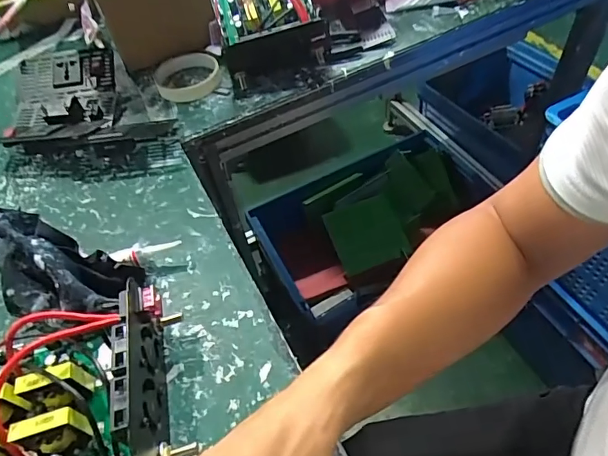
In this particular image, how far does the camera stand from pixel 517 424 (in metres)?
0.478

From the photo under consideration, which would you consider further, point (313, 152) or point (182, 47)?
point (313, 152)

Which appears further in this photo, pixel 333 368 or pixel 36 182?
pixel 36 182

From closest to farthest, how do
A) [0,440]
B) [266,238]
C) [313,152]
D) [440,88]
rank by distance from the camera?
[0,440] < [266,238] < [440,88] < [313,152]

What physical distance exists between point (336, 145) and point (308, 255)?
1.937 feet

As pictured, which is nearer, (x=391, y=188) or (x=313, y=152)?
(x=391, y=188)

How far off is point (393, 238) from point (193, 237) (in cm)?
71.5

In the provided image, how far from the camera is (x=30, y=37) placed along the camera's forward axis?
765 mm

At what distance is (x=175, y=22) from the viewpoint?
58.0 cm

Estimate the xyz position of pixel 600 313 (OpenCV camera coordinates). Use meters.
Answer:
(0.505, 0.145, 0.793)

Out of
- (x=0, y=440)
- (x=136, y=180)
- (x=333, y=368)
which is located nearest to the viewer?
(x=333, y=368)

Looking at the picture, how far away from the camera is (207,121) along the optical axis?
55.1cm

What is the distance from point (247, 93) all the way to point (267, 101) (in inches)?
1.21

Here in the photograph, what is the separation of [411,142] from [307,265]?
41.3cm

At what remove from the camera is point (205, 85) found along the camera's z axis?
579 millimetres

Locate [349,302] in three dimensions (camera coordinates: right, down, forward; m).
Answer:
(0.103, 0.168, 1.037)

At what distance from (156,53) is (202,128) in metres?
0.177

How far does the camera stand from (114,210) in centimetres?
47.6

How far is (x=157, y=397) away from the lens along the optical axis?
329 mm

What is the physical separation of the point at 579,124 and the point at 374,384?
0.201 meters

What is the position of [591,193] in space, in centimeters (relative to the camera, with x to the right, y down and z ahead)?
(17.6, -2.1, 28.4)

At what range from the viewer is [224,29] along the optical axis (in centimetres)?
60.1

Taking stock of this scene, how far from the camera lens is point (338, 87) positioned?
589 mm
